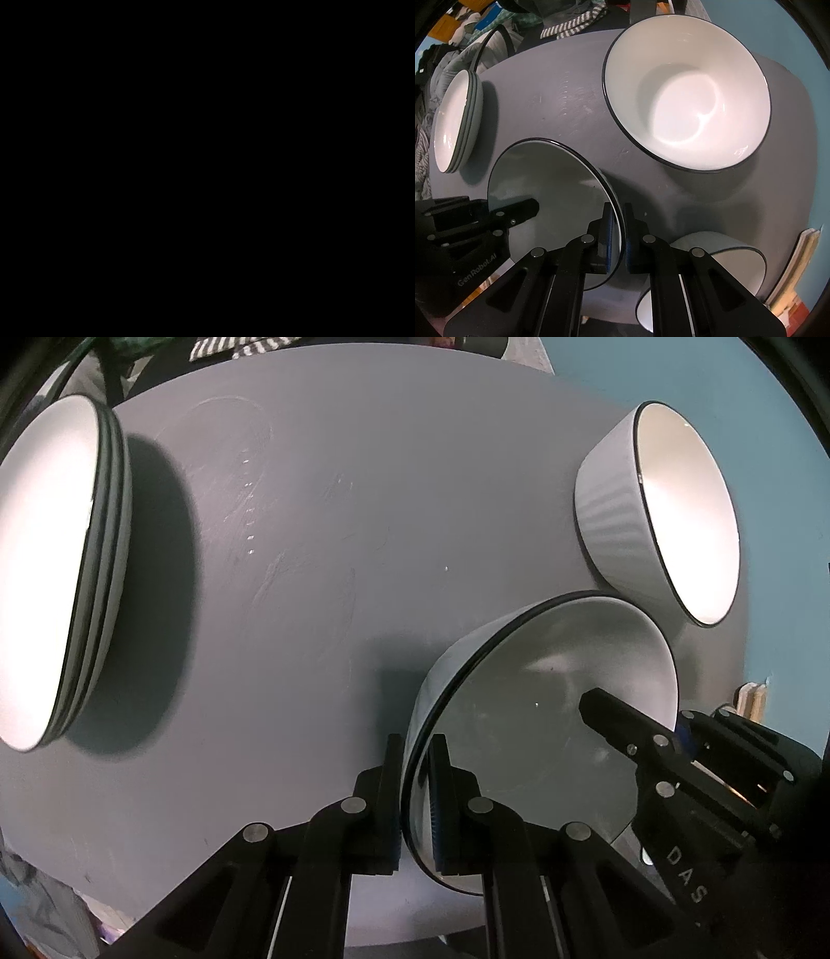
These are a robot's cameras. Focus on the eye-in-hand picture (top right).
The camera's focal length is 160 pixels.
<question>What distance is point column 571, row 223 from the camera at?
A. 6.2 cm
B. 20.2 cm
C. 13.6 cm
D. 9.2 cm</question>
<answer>C. 13.6 cm</answer>
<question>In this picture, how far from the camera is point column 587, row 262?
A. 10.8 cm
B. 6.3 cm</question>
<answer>B. 6.3 cm</answer>
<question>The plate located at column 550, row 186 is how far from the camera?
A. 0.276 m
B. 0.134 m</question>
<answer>B. 0.134 m</answer>
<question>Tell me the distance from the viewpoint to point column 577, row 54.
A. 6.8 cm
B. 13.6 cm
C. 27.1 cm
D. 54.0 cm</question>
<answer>B. 13.6 cm</answer>
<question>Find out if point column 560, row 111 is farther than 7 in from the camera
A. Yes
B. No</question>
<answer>B. No</answer>
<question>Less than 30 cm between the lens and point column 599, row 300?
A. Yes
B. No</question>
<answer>A. Yes</answer>
